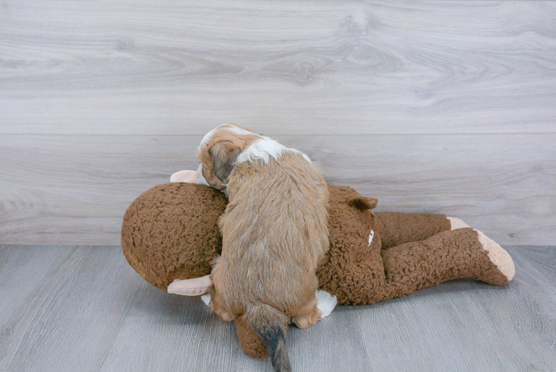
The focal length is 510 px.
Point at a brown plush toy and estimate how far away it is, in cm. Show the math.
Pixel: (345, 267)
Endpoints: (121, 233), (513, 264)
Apparent size = sqrt((513 - 121)^2 + (264 - 233)^2) = 393 px
Real size: about 48.0 cm
Distance from the camera = focal length * real size / apparent size = 510 * 48.0 / 393 = 62.3 cm
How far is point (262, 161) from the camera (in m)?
0.58
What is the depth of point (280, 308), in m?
0.55
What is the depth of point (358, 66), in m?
0.70
